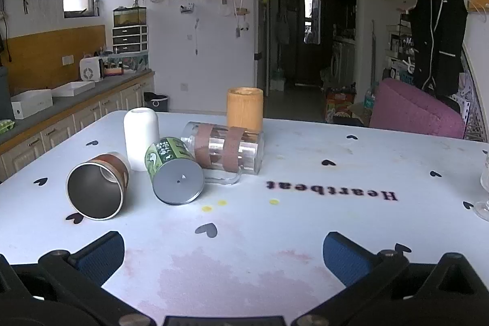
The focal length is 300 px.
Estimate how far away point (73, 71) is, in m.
2.506
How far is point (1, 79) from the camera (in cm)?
136.9
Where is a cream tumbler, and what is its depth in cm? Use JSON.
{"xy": [140, 121], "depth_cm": 47.4}
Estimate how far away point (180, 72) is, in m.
2.940
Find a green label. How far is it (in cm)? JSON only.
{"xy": [169, 148], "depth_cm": 41.4}
